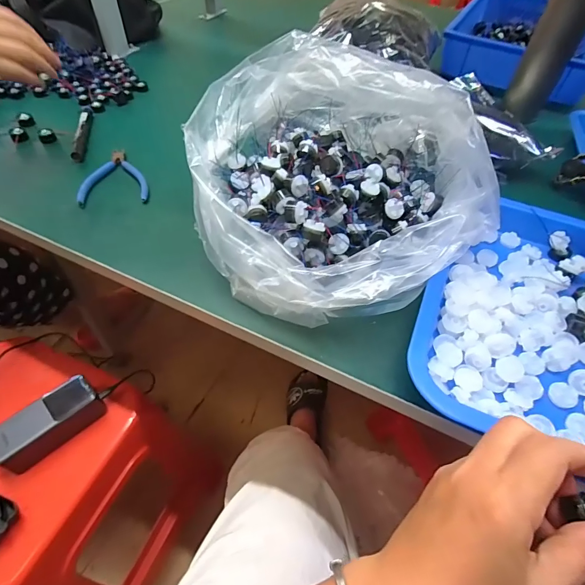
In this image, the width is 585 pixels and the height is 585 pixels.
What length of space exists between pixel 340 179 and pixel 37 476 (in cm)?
54.5

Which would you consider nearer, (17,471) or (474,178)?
(474,178)

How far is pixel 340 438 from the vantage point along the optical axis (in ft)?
3.327

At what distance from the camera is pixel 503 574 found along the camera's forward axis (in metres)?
0.164

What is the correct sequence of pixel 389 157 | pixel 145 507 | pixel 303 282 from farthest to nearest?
pixel 145 507, pixel 389 157, pixel 303 282

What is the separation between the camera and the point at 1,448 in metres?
0.474

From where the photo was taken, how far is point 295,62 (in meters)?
0.427

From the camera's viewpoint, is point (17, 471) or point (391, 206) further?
point (17, 471)

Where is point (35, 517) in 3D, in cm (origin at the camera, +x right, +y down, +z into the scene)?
(-32.3, 28.2, 47.3)

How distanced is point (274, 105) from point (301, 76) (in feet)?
0.142

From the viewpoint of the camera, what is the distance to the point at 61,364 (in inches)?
23.56

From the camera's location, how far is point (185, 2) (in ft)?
2.938

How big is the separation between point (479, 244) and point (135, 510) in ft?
3.154

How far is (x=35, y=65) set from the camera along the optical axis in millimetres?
434

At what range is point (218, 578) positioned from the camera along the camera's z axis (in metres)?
0.405

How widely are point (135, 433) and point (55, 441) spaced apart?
0.104 metres

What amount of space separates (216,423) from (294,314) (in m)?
0.772

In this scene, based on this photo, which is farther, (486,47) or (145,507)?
(145,507)

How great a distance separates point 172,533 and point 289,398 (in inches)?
16.63

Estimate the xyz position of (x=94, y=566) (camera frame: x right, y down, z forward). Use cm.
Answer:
(-43.6, 60.3, 83.0)

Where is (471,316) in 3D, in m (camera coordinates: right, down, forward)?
(0.162, 0.021, 0.340)

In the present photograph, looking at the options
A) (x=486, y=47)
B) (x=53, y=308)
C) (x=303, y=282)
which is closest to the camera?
(x=303, y=282)

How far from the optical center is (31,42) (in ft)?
1.401
